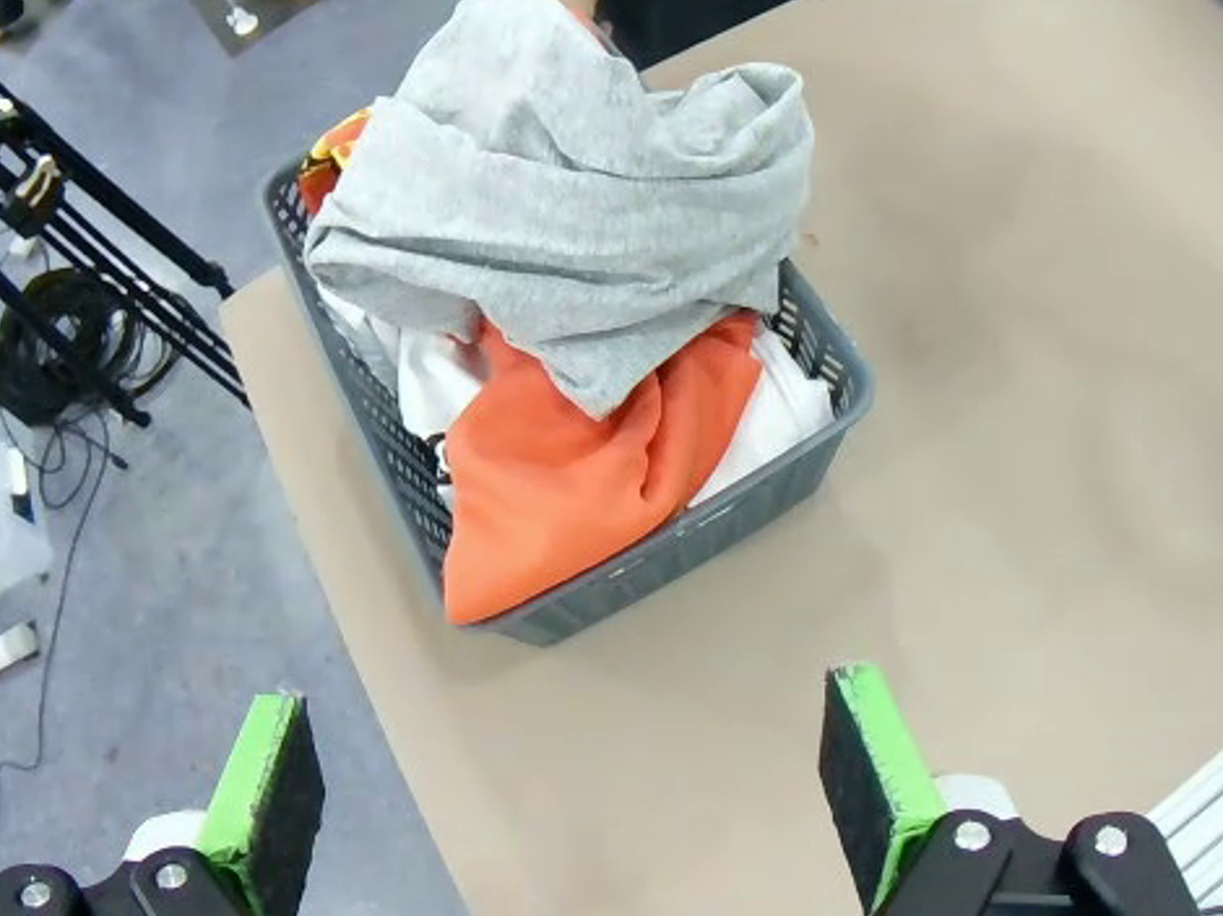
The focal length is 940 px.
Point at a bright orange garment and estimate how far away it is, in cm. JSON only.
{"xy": [560, 490], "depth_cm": 38.7}
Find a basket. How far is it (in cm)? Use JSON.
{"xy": [820, 347], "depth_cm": 43.5}
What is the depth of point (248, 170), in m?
1.886
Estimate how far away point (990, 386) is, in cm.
52.6
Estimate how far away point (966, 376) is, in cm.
53.2
